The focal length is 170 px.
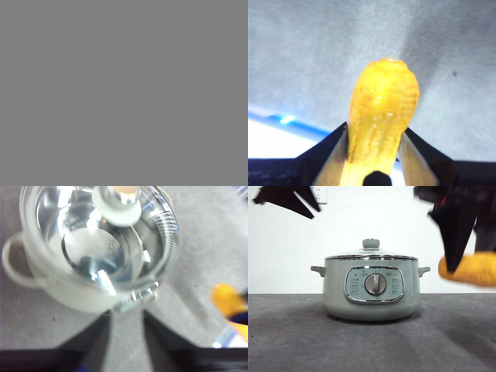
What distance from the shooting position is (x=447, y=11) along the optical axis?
0.195m

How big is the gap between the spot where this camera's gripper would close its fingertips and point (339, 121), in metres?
0.128

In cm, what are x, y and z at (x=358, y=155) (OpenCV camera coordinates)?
(-1.1, 4.0, 11.0)

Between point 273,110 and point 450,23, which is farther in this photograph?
point 273,110

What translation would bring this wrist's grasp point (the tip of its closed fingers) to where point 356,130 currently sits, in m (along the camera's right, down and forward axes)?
(-0.011, -0.002, -0.026)

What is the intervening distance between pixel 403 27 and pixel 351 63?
3.01 inches

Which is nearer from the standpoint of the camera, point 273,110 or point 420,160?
point 420,160

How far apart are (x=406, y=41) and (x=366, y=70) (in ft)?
0.393

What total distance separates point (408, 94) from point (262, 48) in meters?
0.220

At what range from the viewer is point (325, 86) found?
0.238 m

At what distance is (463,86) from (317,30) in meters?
0.193

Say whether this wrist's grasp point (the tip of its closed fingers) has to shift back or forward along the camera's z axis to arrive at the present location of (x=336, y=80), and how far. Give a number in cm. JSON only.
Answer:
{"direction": "forward", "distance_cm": 10.0}

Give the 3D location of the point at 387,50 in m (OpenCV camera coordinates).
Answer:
(0.015, -0.051, 0.215)

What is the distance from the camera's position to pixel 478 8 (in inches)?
7.51

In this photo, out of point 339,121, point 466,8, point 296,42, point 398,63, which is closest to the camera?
point 398,63

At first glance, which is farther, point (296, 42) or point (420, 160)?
point (296, 42)

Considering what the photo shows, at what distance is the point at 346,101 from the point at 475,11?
187 mm

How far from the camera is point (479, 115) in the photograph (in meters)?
0.225

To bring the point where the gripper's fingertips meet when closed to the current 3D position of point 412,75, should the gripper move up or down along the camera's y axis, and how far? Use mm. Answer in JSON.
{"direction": "up", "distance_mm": 36}

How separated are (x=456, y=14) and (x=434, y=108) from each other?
0.375 feet

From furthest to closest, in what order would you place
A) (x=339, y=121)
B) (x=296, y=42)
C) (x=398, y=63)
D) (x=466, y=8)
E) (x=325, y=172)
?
1. (x=339, y=121)
2. (x=296, y=42)
3. (x=466, y=8)
4. (x=398, y=63)
5. (x=325, y=172)

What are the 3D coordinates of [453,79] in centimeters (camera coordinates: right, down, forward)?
(9.7, -1.6, 21.6)

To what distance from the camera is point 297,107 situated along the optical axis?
0.251 meters

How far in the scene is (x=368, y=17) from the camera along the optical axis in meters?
0.206

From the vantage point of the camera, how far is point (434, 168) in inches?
3.10

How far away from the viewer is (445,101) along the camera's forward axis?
0.738 ft

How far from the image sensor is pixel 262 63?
238 mm
